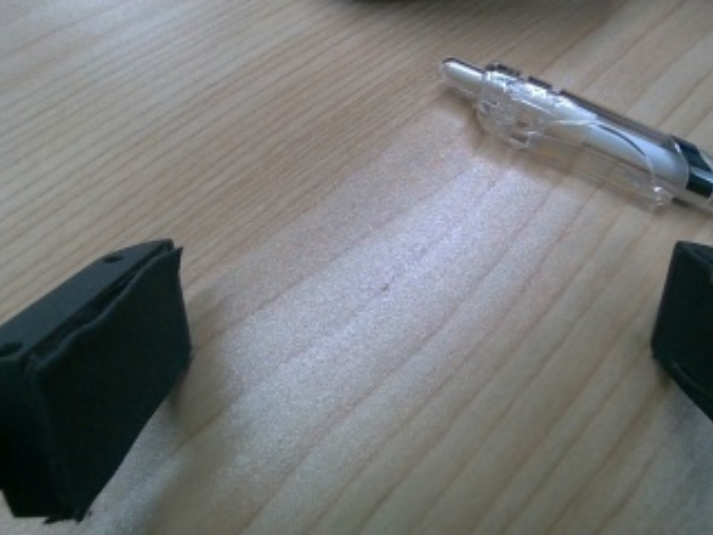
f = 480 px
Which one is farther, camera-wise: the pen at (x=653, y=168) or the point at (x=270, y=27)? My answer is the point at (x=270, y=27).
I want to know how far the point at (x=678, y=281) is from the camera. I'd say 7.8 centimeters.
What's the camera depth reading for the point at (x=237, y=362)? It's roughly 9.5 centimeters from the lens.
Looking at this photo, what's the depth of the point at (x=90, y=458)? Looks like 6.3 centimeters.
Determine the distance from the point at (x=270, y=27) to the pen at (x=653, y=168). 10.3 centimeters or so.
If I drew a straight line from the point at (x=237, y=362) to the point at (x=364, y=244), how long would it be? Best guess: 3.5 centimeters.
